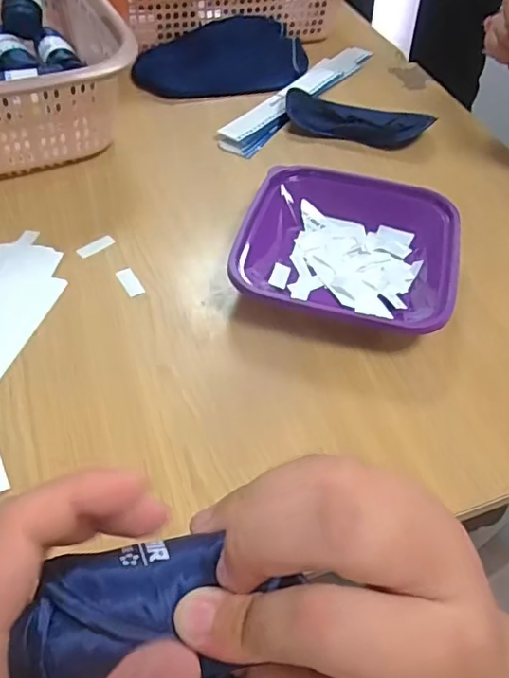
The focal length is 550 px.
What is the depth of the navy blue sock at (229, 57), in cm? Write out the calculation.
Opposite edges: (130, 73), (307, 55)
True span ≈ 22.5 cm
Apparent span = √((307 − 130)² + (73 − 55)²) = 178 px
Distance = focal length × true span ÷ apparent span = 550 × 22.5 ÷ 178 = 69.5 cm
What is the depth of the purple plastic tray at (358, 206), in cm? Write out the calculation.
Opposite edges: (237, 231), (459, 278)
True span ≈ 19.8 cm
Apparent span = √((459 − 237)² + (278 − 231)²) = 227 px
Distance = focal length × true span ÷ apparent span = 550 × 19.8 ÷ 227 = 48.0 cm
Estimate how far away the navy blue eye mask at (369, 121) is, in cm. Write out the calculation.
Opposite edges: (286, 97), (432, 125)
True span ≈ 17.0 cm
Apparent span = √((432 − 286)² + (125 − 97)²) = 149 px
Distance = focal length × true span ÷ apparent span = 550 × 17.0 ÷ 149 = 62.8 cm
